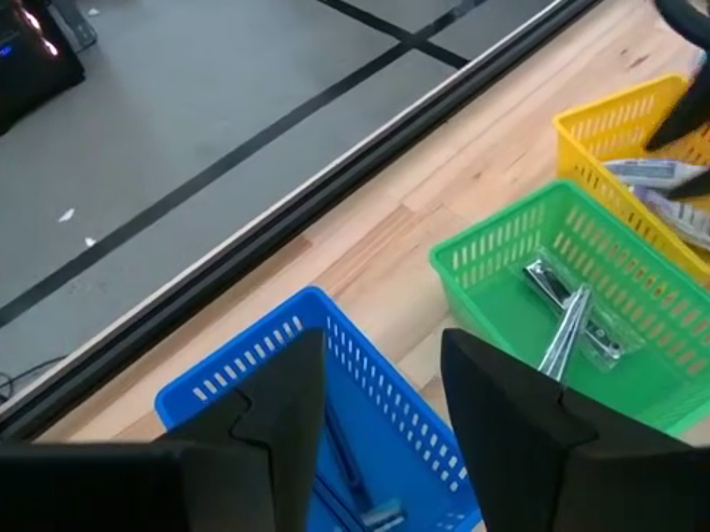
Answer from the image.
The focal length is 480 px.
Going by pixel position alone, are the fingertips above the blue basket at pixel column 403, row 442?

Yes.

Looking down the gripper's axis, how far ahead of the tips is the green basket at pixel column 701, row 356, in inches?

Estimated 5.6 inches.

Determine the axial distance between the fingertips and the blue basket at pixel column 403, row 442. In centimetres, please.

Roughly 13.6 centimetres ahead of the tips.

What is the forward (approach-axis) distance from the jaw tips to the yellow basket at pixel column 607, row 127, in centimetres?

I'd say 28.8 centimetres.

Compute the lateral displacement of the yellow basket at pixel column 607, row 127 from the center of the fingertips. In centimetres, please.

About 19.4 centimetres to the right, I think.

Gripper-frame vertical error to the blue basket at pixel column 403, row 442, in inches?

In the tool frame, the vertical correction needed to align with the blue basket at pixel column 403, row 442 is 5.4 inches down.

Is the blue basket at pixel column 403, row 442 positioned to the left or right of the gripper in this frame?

Going by the photo, right.

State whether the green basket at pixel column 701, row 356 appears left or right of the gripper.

Going by the photo, right.

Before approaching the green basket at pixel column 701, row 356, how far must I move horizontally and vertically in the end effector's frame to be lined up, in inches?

Move the gripper 7.6 inches to the right and 3.3 inches down.

